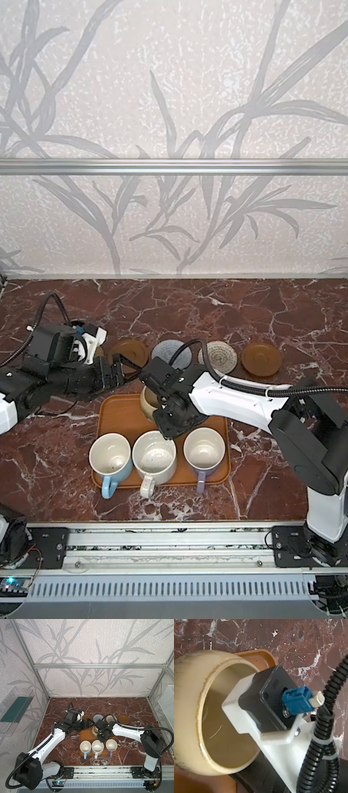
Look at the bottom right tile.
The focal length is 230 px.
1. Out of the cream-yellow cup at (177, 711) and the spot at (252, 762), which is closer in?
The cream-yellow cup at (177, 711) sits closer.
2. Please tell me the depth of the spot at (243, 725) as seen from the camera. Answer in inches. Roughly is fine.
Looks like 7 inches.
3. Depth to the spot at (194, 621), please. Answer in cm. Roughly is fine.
Around 26 centimeters.
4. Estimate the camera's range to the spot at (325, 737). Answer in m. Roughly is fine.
I'd estimate 0.15 meters.
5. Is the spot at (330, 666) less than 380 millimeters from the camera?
nope
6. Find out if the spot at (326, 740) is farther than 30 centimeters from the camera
nope
